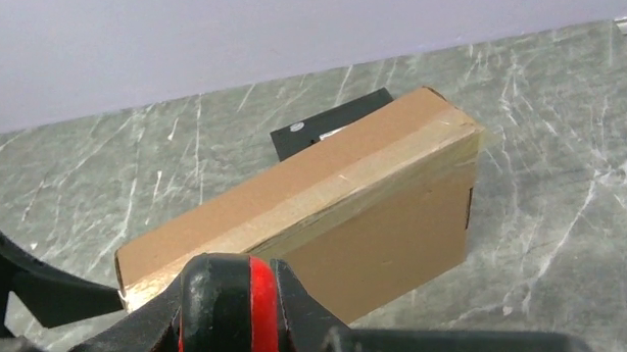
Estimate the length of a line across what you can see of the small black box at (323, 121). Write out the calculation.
Real size ≈ 15.9 cm
Edge pixels: (275, 147), (386, 88)
Size in the image = √((386 - 275)² + (147 - 88)²) = 126 px
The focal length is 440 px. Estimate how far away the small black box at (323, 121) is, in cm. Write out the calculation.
Depth = focal length × real size / size in the image = 440 × 15.9 / 126 = 55.5 cm
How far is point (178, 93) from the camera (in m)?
0.730
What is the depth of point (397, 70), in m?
0.610
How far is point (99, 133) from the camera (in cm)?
74.2
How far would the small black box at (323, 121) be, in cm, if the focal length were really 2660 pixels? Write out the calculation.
Depth = focal length × real size / size in the image = 2660 × 15.9 / 126 = 335.7 cm
